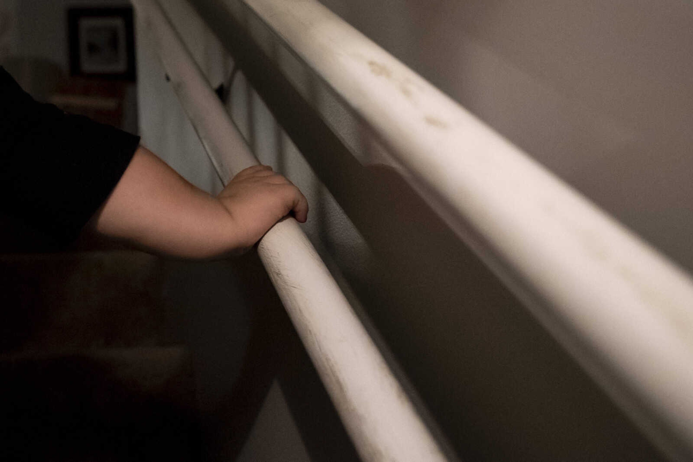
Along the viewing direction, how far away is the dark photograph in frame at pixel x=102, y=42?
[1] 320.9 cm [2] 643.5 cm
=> [1] 320.9 cm
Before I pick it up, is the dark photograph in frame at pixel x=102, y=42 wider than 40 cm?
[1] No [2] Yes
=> [1] No
